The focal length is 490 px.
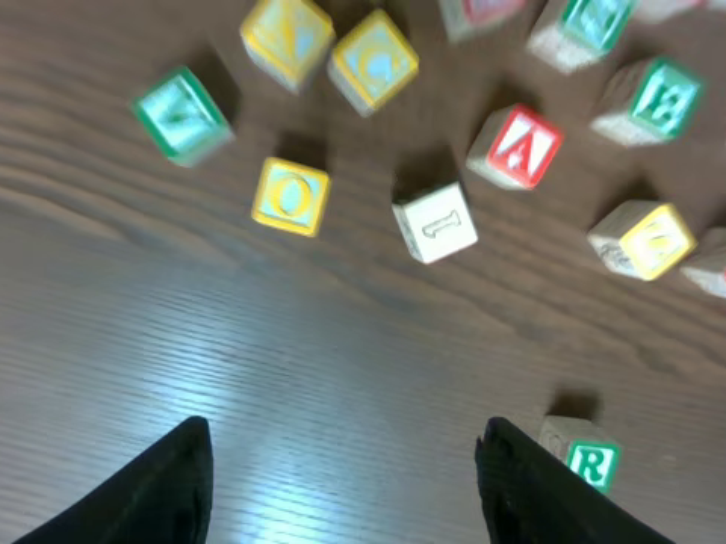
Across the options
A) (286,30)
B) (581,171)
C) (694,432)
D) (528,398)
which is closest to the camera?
(286,30)

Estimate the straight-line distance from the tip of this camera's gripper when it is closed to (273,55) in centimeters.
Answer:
18.0

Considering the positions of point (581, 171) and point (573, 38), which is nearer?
point (573, 38)

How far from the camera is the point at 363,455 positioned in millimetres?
288

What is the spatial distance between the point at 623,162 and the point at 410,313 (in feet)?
0.479

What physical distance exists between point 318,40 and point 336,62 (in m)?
0.012

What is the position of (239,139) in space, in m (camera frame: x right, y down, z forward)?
(-0.063, -0.067, 0.246)

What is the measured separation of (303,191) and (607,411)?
0.231 m

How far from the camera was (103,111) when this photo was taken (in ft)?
0.769

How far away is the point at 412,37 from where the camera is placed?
250 mm

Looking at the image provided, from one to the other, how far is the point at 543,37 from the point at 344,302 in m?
0.169

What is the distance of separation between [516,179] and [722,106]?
142 millimetres

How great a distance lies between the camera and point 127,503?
2.43 inches

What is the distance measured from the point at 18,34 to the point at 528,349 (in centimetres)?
31.1

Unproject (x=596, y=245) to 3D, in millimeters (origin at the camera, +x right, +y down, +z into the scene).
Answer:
(132, -15, 283)

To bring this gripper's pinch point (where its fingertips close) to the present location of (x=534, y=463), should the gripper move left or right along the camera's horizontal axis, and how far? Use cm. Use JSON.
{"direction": "right", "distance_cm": 3.2}

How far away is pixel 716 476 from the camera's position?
328 mm

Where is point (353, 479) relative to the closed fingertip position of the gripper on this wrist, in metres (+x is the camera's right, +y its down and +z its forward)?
(-0.001, 0.089, 0.195)

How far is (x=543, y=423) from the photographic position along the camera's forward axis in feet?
0.986

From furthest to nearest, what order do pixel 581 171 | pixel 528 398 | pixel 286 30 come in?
pixel 528 398, pixel 581 171, pixel 286 30

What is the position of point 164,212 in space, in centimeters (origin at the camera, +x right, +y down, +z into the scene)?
(-10.2, -3.1, 24.7)

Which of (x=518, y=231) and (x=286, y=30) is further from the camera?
(x=518, y=231)

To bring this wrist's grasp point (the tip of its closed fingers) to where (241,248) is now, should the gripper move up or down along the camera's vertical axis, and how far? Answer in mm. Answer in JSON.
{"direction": "up", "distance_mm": 46}

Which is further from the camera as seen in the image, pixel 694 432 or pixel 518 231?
pixel 694 432

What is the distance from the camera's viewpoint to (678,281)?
29.8cm

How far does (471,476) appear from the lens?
0.301 meters

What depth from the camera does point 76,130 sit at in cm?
23.4
